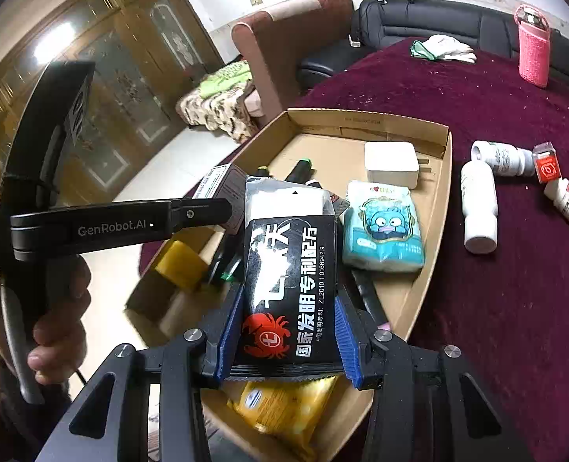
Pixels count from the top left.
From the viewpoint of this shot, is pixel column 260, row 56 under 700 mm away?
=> No.
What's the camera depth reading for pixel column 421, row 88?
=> 297 mm.
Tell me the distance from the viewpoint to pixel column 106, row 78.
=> 1736 mm.
